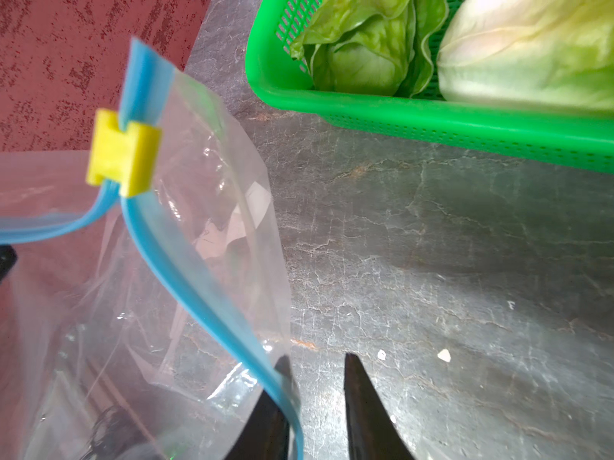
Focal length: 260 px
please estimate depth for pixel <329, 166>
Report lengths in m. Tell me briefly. Pixel <329, 166> is at a depth of 0.283 m.
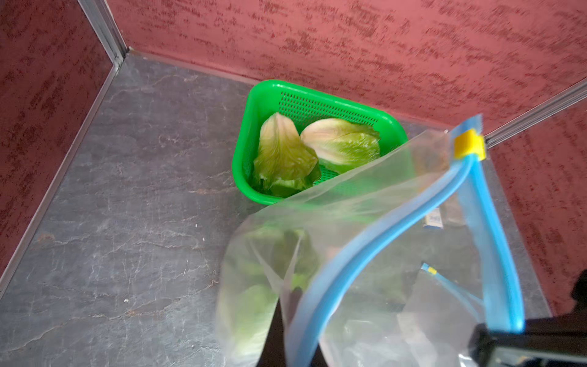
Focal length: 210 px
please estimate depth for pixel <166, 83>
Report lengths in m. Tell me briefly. Pixel <166, 83> is at a depth of 0.491 m.
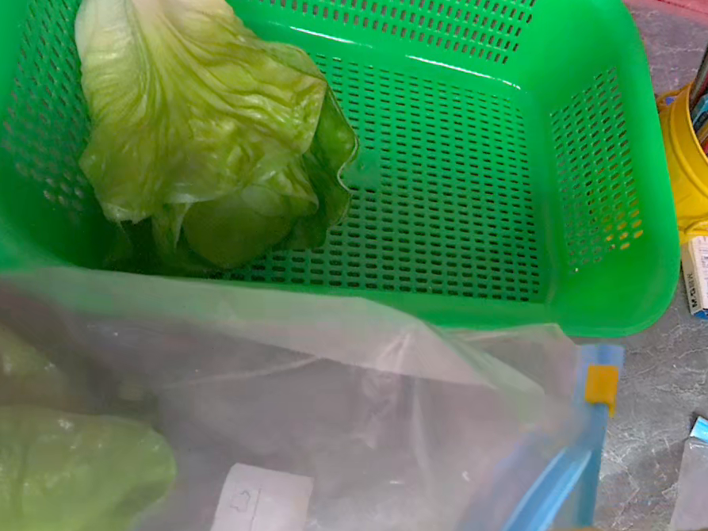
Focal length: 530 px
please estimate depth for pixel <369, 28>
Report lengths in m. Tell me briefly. Pixel <369, 28> is at a depth of 0.417 m.
